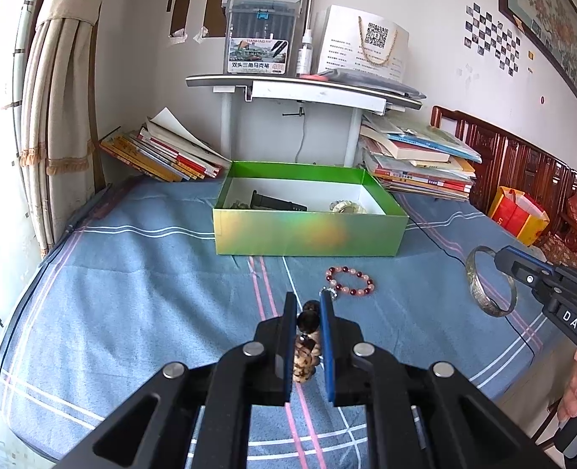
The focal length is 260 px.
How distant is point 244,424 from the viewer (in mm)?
47

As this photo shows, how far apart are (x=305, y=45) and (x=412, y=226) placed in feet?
1.503

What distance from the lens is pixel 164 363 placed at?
0.210 metres

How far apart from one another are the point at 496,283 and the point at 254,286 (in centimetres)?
40.0

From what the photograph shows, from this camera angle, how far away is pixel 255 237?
0.348 m

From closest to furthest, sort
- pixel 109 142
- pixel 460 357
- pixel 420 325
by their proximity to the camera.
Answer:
pixel 460 357
pixel 420 325
pixel 109 142

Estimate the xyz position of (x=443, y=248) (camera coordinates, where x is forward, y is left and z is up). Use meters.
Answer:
(0.416, -0.283, -0.026)

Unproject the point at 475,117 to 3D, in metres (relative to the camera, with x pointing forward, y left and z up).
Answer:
(0.749, -0.729, 0.465)

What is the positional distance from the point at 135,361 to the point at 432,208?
0.634 meters

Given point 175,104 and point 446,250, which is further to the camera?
point 175,104

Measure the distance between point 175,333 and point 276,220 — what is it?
0.606 ft

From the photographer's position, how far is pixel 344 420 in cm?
17.9

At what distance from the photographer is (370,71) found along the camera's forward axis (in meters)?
0.526

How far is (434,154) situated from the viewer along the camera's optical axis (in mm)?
531

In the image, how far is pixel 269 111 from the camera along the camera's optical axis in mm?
657

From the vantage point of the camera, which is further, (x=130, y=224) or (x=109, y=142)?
(x=109, y=142)

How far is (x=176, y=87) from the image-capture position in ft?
1.844

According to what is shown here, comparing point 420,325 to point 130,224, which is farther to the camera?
point 130,224

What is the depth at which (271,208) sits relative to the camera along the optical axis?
462 mm

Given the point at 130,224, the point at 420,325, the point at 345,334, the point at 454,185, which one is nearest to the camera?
the point at 345,334

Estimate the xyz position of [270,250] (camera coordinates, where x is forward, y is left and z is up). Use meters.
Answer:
(0.361, 0.025, -0.022)

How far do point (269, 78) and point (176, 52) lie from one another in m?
0.368

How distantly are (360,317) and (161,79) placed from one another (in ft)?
2.317
